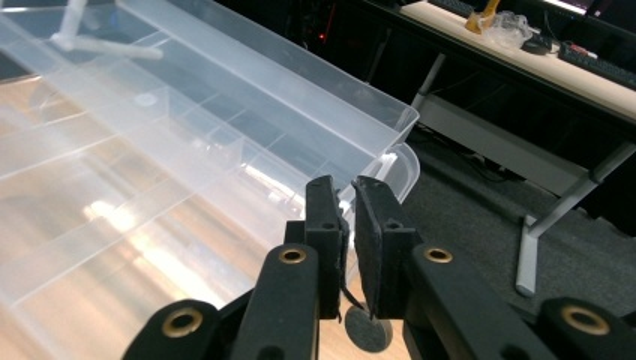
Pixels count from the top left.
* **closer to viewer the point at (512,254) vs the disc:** the disc
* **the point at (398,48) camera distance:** 1.71m
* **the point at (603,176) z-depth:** 1.22m
